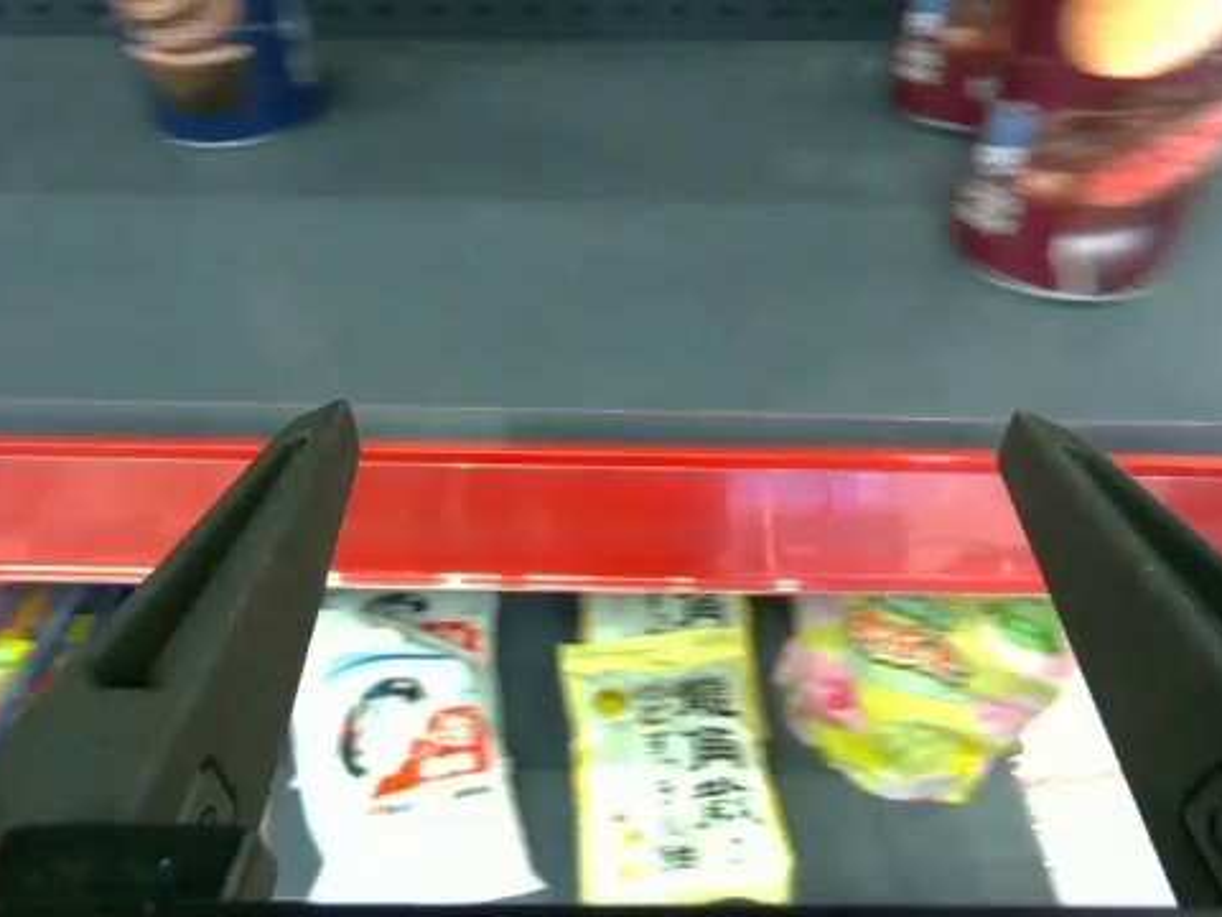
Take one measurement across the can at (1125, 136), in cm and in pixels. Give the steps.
Physical span ~ 5.9 cm
Edge pixels: (999, 95), (1216, 167)
Span in pixels = sqrt((1216 - 999)**2 + (167 - 95)**2) = 229 px
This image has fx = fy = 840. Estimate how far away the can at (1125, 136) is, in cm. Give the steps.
Distance from the camera = focal length * physical span / span in pixels = 840 * 5.9 / 229 = 21.6 cm
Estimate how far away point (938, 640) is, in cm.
47.0
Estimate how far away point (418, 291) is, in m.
0.253
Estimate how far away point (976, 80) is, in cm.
32.1
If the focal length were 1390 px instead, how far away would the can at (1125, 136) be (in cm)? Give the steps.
Distance from the camera = focal length * physical span / span in pixels = 1390 * 5.9 / 229 = 35.8 cm
